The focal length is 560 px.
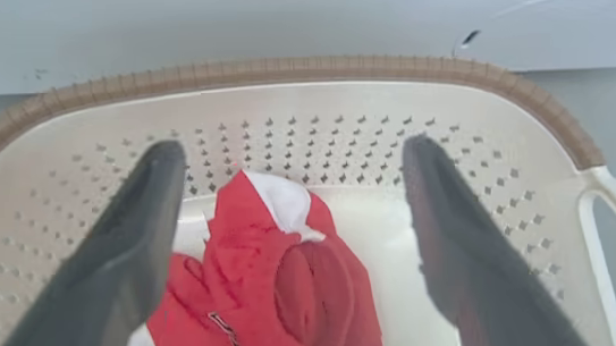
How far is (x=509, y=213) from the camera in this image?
31.2cm

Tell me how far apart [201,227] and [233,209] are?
1.28 inches

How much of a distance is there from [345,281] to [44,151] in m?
0.190

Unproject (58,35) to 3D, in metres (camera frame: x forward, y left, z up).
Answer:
(0.304, 0.139, 0.076)

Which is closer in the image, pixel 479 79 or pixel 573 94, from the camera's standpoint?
pixel 479 79

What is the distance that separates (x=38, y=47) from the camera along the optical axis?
1.038 feet

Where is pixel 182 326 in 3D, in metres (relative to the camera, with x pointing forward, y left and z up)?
(0.332, 0.073, -0.089)

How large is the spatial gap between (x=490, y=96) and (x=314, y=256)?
5.87 inches

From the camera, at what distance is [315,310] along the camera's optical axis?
348mm

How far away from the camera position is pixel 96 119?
0.273 metres

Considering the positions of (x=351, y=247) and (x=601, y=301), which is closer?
(x=601, y=301)

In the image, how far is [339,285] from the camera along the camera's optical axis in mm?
355

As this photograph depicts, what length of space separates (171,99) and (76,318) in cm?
20.7

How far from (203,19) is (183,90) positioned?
0.171 feet

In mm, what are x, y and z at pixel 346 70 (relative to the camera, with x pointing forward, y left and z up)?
(269, -18, 50)

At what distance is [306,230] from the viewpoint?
1.178 ft

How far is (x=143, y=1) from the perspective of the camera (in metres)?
0.276

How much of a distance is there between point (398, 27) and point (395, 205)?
0.130 m

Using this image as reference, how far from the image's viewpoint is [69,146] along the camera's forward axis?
0.283 m

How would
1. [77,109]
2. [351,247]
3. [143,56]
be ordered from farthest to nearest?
[351,247]
[143,56]
[77,109]

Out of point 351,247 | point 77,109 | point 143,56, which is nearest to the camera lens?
point 77,109

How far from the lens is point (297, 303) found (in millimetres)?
334

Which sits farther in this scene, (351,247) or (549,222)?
(351,247)
